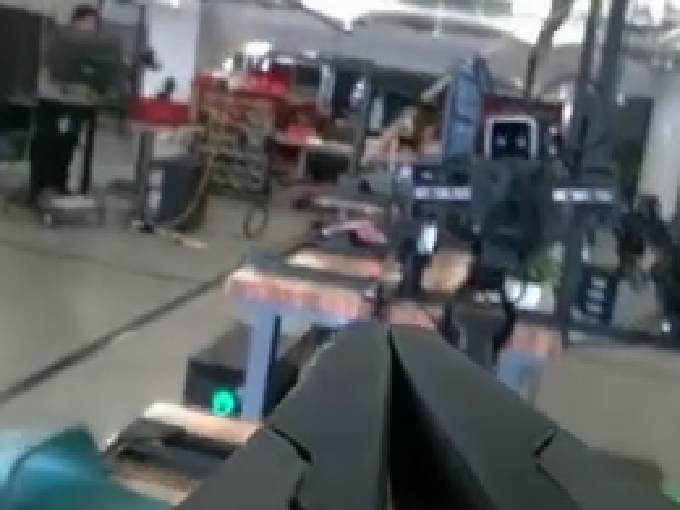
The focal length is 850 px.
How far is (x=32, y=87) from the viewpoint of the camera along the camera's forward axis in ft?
17.354

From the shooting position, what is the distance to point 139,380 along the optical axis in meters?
3.225

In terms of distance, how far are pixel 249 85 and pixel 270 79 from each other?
5.53 inches

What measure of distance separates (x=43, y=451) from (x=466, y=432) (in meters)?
0.467

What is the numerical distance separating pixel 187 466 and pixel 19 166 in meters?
4.936

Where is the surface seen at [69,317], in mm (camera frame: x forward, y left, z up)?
(3870, 1243, -284)

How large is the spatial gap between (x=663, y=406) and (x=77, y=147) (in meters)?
3.764

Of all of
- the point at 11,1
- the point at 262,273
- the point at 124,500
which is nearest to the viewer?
the point at 124,500

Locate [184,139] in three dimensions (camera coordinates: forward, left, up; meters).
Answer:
(5.300, 0.984, 0.729)

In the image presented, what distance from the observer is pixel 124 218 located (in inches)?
216.68

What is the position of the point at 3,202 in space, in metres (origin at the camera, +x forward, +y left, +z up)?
(5.450, 2.191, 0.344)

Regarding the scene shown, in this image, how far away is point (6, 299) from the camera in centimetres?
398.7

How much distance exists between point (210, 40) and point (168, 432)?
454.7 cm

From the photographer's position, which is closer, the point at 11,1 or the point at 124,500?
the point at 124,500

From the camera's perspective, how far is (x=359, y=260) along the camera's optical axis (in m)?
2.425

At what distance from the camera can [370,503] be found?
0.062m

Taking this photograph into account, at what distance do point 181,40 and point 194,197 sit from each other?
997 mm

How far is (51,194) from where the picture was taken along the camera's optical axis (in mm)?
5476

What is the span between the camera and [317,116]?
16.665 ft

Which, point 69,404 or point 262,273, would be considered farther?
point 69,404

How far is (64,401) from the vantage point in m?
2.938

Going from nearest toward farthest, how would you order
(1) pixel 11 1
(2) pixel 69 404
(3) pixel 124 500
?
(3) pixel 124 500, (2) pixel 69 404, (1) pixel 11 1
